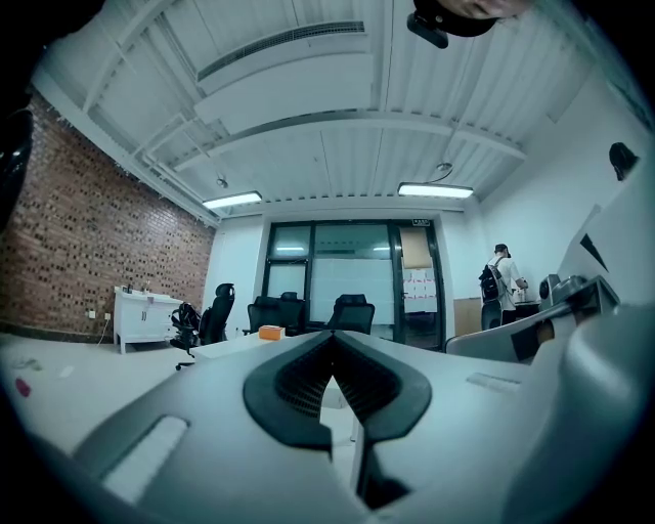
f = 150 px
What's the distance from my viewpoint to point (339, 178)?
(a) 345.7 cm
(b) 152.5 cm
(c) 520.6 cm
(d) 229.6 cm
(d)
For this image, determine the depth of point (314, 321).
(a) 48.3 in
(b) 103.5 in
(b)
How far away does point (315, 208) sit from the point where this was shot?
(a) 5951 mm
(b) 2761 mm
(b)
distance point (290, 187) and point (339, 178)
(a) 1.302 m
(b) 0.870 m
(b)
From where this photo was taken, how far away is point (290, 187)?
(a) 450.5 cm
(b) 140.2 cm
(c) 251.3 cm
(c)
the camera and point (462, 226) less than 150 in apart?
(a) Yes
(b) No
(a)
